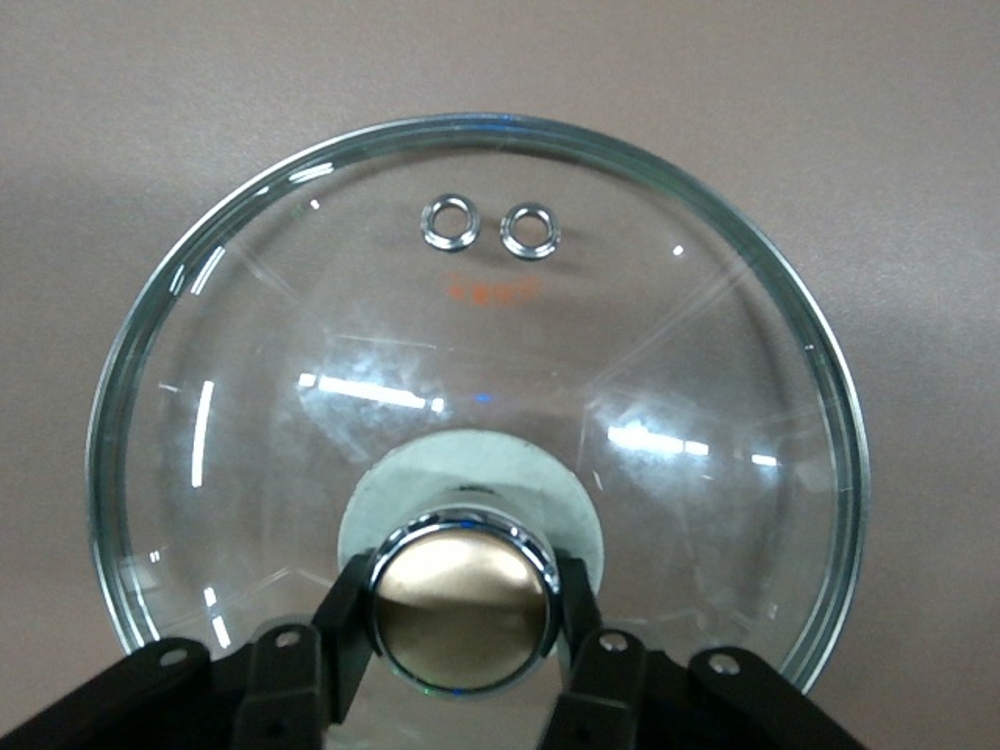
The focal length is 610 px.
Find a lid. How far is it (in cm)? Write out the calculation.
Position in the image: (505, 308)
Endpoints: (105, 372), (857, 412)
Size in the image = √((857 - 105)² + (412 - 372)²) = 753 px
Real size ≈ 22.2 cm
Depth = focal length × real size / size in the image = 610 × 22.2 / 753 = 18.0 cm
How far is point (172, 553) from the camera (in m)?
0.203
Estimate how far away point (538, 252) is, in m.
0.188
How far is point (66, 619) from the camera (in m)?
0.224
